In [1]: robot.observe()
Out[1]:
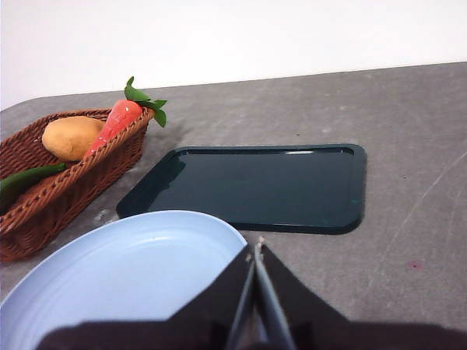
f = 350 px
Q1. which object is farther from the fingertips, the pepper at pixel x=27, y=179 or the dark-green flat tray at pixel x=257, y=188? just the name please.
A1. pepper

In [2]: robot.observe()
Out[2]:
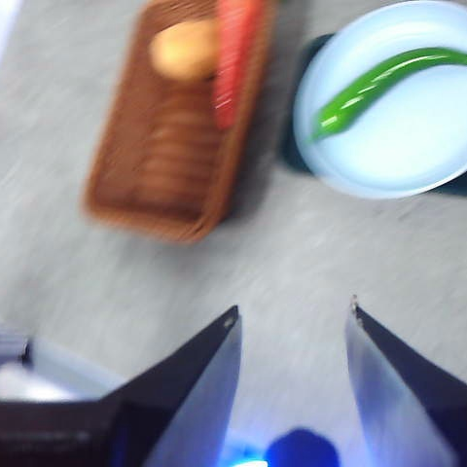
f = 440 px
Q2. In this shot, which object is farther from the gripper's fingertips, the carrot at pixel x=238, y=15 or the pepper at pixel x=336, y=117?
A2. carrot

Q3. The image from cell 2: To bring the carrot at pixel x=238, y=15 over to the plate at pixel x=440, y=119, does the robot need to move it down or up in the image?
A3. down

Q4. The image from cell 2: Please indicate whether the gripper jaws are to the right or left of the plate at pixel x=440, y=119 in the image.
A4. left

